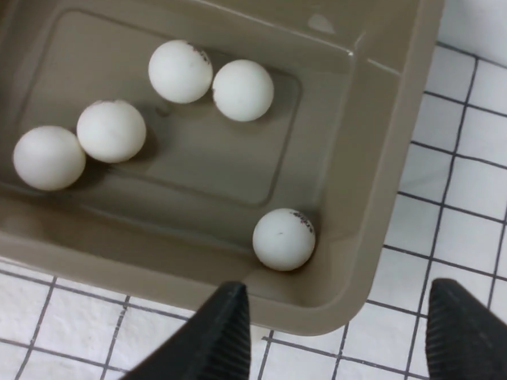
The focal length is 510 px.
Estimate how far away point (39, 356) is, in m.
0.322
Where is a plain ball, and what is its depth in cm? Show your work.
Position in the image: (49, 157)
Opposite edges: (33, 128), (63, 188)
Size in the image = √((63 − 33)² + (188 − 128)²) = 67 px
Real size ≈ 3.9 cm
Depth = focal length × real size ÷ size in the image = 510 × 3.9 ÷ 67 = 29.7 cm
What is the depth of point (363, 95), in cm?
34.4
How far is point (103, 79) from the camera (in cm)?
35.0
